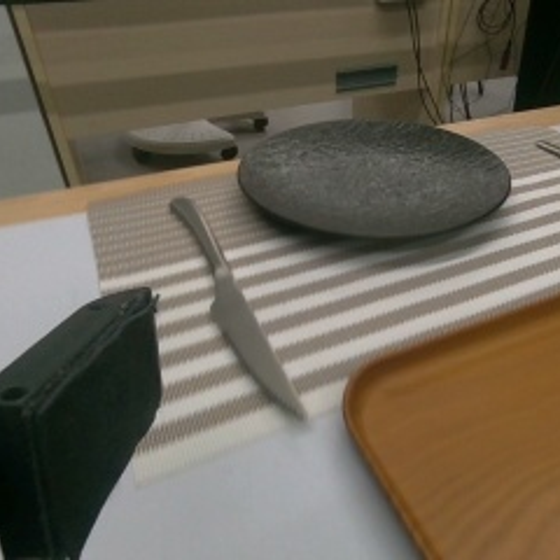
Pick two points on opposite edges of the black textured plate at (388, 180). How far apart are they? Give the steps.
Actual span ≈ 20.0 cm
Edge pixels: (238, 173), (509, 185)
Apparent span = sqrt((509 - 238)^2 + (185 - 173)^2) = 271 px
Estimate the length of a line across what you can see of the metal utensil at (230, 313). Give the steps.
Actual span ≈ 2.0 cm
Edge pixels: (215, 321), (248, 304)
Apparent span = sqrt((248 - 215)^2 + (321 - 304)^2) = 37 px
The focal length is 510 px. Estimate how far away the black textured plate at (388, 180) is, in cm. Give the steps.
Depth = focal length * actual span / apparent span = 510 * 20.0 / 271 = 37.6 cm
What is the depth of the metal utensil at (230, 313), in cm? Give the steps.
Depth = focal length * actual span / apparent span = 510 * 2.0 / 37 = 27.6 cm
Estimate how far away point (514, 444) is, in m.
0.21
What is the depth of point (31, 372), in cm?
6.6
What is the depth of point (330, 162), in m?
0.42
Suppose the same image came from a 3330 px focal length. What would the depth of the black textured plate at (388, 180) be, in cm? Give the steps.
Depth = focal length * actual span / apparent span = 3330 * 20.0 / 271 = 245.8 cm
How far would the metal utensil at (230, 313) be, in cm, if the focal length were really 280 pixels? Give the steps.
Depth = focal length * actual span / apparent span = 280 * 2.0 / 37 = 15.1 cm
